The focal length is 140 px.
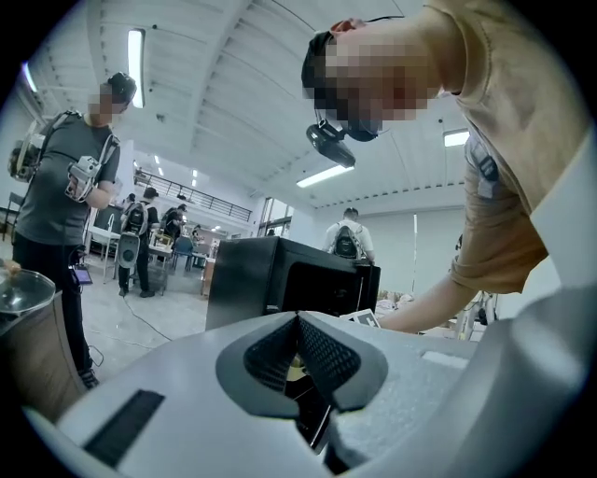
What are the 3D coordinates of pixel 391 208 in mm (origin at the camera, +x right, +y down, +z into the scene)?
(2241, -725, 2961)

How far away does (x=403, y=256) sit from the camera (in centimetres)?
283.3

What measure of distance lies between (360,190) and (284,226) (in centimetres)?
283.3

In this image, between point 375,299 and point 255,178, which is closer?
point 375,299

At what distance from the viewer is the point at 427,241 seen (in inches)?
97.58

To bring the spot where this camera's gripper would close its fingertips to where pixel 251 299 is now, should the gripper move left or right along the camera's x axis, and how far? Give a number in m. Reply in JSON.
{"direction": "left", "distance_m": 0.091}

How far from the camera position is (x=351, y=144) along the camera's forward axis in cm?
189.7

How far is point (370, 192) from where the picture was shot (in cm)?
313.8

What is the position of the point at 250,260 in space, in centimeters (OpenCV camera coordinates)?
(-9.4, 4.2, 26.9)

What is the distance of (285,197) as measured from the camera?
3917 mm

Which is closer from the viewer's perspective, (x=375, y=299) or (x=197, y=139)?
(x=375, y=299)

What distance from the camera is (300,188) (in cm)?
357.7

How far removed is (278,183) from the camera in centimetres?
342.7

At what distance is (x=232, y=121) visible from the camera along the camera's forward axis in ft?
5.766

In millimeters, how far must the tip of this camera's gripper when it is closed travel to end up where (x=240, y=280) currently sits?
217

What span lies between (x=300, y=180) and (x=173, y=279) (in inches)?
129.78

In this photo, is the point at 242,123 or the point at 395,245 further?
the point at 395,245

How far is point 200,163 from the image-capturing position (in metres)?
2.747

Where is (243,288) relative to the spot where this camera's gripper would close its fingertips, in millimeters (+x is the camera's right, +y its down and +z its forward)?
(-115, 45, 152)

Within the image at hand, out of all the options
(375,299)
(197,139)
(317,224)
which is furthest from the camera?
(317,224)

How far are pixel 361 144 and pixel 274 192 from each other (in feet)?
8.148

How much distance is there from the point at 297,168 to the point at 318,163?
44.4 centimetres

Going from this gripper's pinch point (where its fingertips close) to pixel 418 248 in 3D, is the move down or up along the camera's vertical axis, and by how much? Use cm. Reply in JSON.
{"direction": "down", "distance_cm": 17.2}

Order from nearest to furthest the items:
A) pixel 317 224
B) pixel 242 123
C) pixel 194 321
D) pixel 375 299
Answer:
pixel 375 299
pixel 194 321
pixel 242 123
pixel 317 224

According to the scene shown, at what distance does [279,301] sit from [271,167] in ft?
10.648

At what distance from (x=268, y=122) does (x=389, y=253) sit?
368.5cm

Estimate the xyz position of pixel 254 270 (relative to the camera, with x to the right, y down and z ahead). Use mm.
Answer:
(-80, 58, 250)
